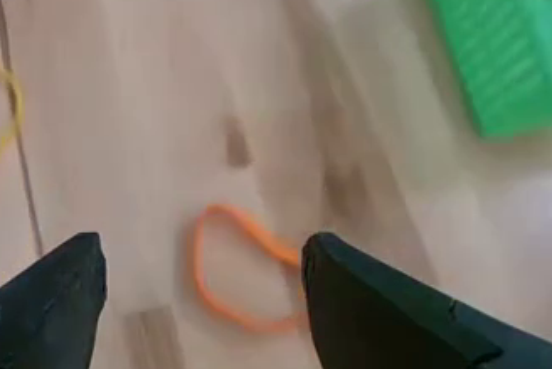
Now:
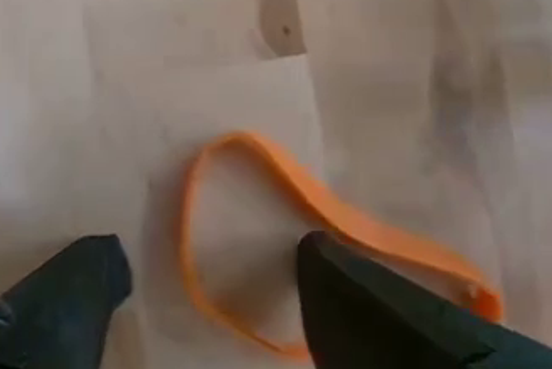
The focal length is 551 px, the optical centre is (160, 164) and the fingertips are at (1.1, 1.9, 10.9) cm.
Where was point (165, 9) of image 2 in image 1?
[178, 146]
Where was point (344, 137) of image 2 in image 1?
[277, 210]
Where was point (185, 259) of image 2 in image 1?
[199, 283]
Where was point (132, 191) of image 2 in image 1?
[166, 245]
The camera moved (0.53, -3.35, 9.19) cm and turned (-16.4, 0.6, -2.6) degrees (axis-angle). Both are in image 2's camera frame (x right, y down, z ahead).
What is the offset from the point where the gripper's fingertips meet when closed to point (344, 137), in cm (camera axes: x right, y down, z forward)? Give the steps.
Same point in image 1: (277, 210)
Lens distortion: small
Corrected for the turn = (277, 210) rotated by (16.4, -0.6, 2.6) degrees = (274, 56)
Parallax in y = 56 - 137 = -81 px
Pixels from centre = 56 - 164 = -108 px
Depth = (focal length * move down - pixels from centre * move ahead) / parallax = (551 * (-3.35) - (-108) * 9.19) / (-81) = (-1845.85 - (-992.52)) / (-81) = -853.33 / (-81) = 10.5 cm
Right of the camera = (x - centre x) * depth / focal length = (344 - 160) * 10.5 / 551 = 3.5 cm
Down from the camera = (y - centre y) * depth / focal length = (137 - 164) * 10.5 / 551 = -0.5 cm
From the fingertips = (right, down, depth) - fingertips = (3.5, -0.5, 10.5) - (1.1, 1.9, 10.9) = (2.4, -2.4, -0.4) cm
Between the fingers? no
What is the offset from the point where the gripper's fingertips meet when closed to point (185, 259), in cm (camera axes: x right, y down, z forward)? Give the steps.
Same point in image 1: (199, 283)
Lens distortion: small
Corrected for the turn = (199, 283) rotated by (16.4, -0.6, 2.6) degrees = (191, 125)
Parallax in y = 125 - 259 = -134 px
Pixels from centre = 125 - 164 = -39 px
Depth = (focal length * move down - pixels from centre * move ahead) / parallax = (551 * (-3.35) - (-39) * 9.19) / (-134) = (-1845.85 - (-358.41)) / (-134) = -1487.44 / (-134) = 11.1 cm
Right of the camera = (x - centre x) * depth / focal length = (185 - 160) * 11.1 / 551 = 0.5 cm
Down from the camera = (y - centre y) * depth / focal length = (259 - 164) * 11.1 / 551 = 1.9 cm
From the fingertips = (right, down, depth) - fingertips = (0.5, 1.9, 11.1) - (1.1, 1.9, 10.9) = (-0.6, 0.0, 0.2) cm
Between the fingers? yes
